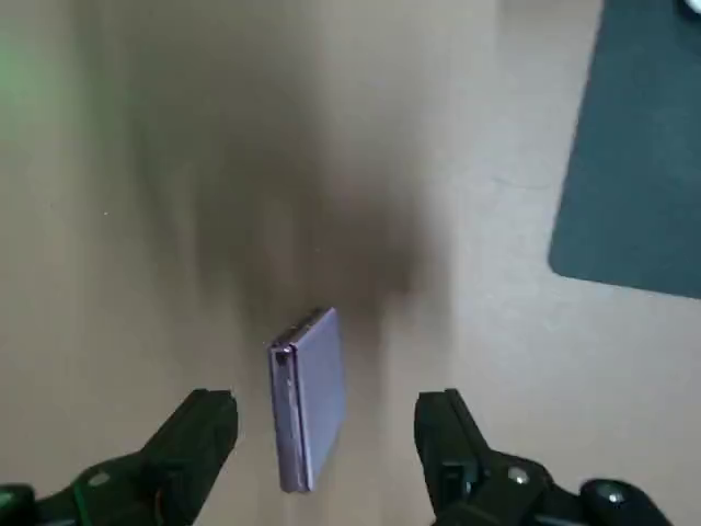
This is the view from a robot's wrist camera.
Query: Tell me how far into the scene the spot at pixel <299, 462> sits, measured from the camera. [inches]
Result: about 7.7 inches
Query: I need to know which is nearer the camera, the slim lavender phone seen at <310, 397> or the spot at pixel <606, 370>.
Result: the slim lavender phone seen at <310, 397>
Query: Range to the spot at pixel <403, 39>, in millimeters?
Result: about 247 millimeters
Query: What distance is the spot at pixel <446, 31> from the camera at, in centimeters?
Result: about 24.3 centimeters
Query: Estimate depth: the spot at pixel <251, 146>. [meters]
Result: about 0.270 meters
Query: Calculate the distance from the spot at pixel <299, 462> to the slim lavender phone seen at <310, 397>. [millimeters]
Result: about 30 millimeters
